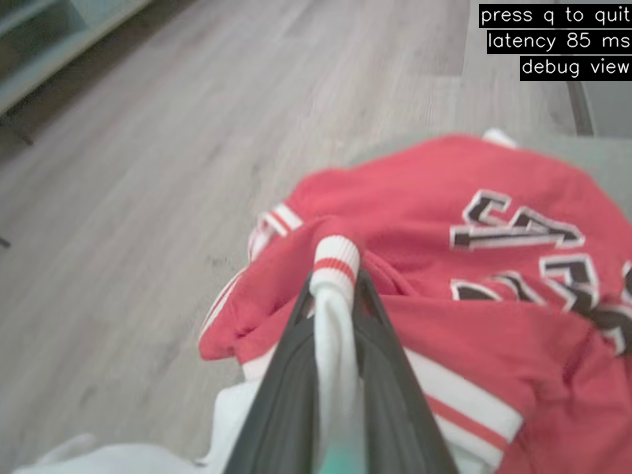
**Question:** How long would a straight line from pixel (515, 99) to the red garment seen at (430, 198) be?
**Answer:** approx. 91.9cm

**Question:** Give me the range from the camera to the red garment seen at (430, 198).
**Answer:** approx. 17.1cm

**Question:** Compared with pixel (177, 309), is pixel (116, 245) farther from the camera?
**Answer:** yep

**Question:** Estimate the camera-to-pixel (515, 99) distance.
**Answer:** approx. 85.8cm

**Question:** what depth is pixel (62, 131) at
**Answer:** approx. 130.3cm

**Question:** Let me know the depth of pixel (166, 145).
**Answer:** approx. 108.3cm

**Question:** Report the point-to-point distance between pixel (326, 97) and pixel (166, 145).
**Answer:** approx. 54.2cm

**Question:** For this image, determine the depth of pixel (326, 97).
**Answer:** approx. 104.7cm

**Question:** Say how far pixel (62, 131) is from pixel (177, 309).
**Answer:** approx. 108.2cm

